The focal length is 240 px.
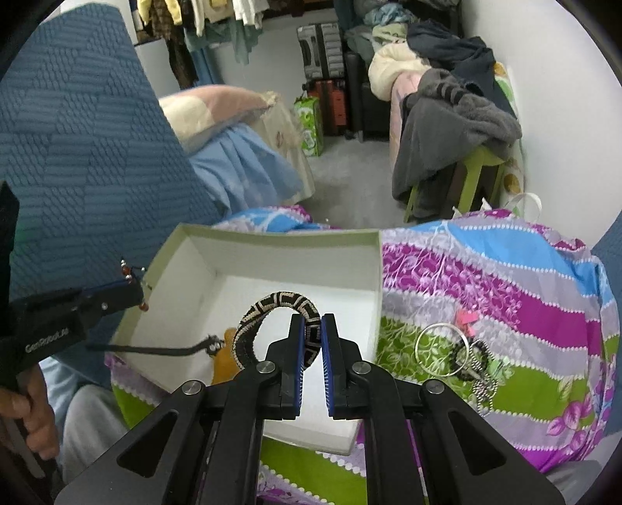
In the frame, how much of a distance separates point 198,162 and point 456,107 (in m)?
0.660

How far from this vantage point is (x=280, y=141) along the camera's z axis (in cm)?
67.3

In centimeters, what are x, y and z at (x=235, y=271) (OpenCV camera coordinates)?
(-10.4, 1.7, 32.6)

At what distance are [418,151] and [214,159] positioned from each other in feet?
1.933

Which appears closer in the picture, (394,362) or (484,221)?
(394,362)

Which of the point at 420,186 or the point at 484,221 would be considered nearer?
the point at 484,221

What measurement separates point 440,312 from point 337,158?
1270 mm

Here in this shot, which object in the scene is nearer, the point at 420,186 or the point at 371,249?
the point at 371,249

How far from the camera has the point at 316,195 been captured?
113.0cm

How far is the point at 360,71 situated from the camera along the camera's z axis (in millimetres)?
1035

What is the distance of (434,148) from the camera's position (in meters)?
0.559

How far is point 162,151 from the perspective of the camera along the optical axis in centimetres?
26.8

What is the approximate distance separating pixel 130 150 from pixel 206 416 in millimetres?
318

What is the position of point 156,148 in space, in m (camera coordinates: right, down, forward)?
(-0.214, -0.155, 0.258)

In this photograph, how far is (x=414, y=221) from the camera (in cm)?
91.2

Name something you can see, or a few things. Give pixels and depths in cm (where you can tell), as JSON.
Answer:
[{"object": "floral bedspread", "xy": [505, 295], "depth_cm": 24.1}, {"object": "green stool", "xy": [470, 184], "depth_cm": 55.4}, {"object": "white box", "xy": [272, 241], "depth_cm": 23.9}, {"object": "pillow", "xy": [217, 104], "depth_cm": 36.4}, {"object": "patterned woven bangle", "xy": [272, 307]}]

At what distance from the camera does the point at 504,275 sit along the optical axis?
245 millimetres

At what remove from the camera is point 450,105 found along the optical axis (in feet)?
1.599
